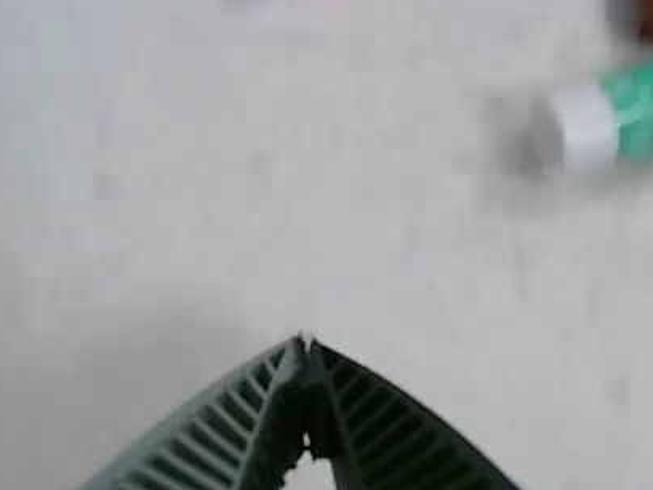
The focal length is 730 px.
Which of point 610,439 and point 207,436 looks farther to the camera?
point 610,439

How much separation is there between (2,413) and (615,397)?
131mm

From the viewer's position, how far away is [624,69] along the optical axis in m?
0.162

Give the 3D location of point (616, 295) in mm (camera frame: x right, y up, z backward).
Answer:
(65, -11, -162)

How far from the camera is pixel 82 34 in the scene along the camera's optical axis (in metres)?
0.176

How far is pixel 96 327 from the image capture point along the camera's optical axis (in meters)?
0.161

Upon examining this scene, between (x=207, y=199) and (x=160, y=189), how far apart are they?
11 millimetres

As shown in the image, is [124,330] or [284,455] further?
[124,330]

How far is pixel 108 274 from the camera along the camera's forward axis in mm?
163

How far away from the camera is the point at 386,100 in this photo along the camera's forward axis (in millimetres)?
172

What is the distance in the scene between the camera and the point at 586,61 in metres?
0.173

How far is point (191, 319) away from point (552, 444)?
82 mm

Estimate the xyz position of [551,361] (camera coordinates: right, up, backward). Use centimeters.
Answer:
(4.9, -2.5, -15.9)

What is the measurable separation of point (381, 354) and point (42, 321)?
75mm

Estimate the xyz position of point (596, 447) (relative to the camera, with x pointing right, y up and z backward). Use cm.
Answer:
(5.7, -4.3, -15.5)

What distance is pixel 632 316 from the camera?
0.530ft

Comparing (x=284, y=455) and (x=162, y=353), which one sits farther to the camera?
(x=162, y=353)

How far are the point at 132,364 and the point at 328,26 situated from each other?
3.59 inches

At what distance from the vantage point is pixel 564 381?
0.520ft

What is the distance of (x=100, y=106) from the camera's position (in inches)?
6.76

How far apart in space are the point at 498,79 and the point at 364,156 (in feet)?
0.124
